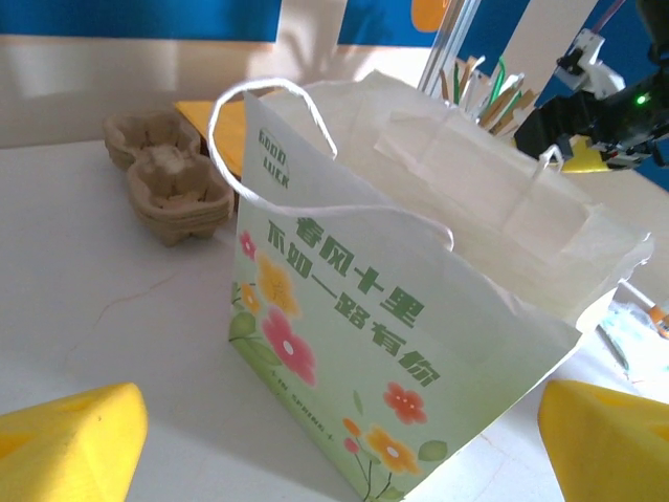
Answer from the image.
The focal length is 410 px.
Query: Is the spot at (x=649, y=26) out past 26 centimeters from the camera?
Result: Yes.
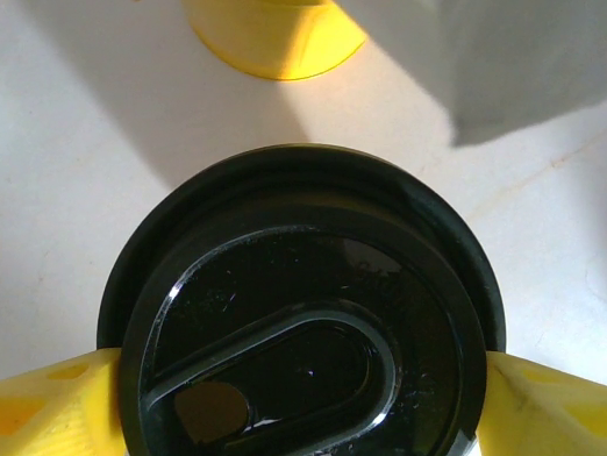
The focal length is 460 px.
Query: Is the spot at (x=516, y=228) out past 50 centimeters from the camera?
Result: No.
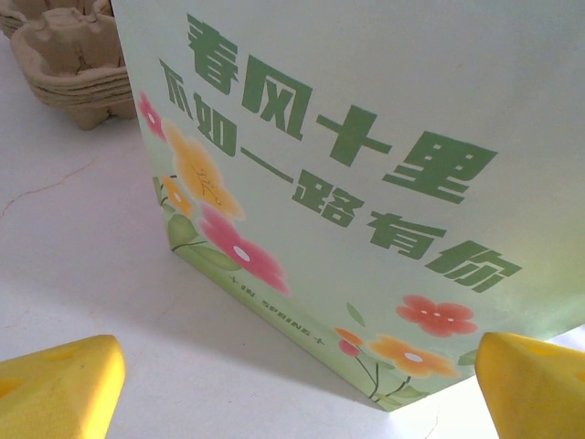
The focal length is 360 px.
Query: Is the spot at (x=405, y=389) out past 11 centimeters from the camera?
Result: Yes.
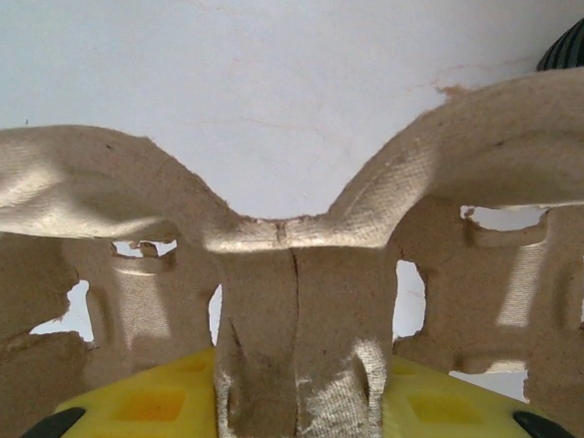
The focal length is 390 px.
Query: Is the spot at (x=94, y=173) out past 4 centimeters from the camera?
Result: Yes.
